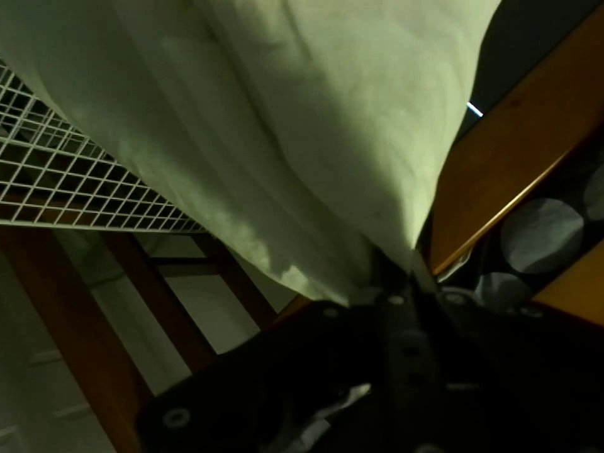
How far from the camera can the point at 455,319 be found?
0.379 ft

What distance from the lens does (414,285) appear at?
0.451ft

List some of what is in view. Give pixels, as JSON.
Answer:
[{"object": "white two-tier wire rack", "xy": [31, 151]}]

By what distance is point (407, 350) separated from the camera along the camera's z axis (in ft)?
0.32

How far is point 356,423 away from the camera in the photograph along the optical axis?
0.09 meters

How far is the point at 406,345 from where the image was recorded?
0.10 meters

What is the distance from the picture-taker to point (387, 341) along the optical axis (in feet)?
0.33

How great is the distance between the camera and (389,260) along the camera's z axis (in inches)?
5.98
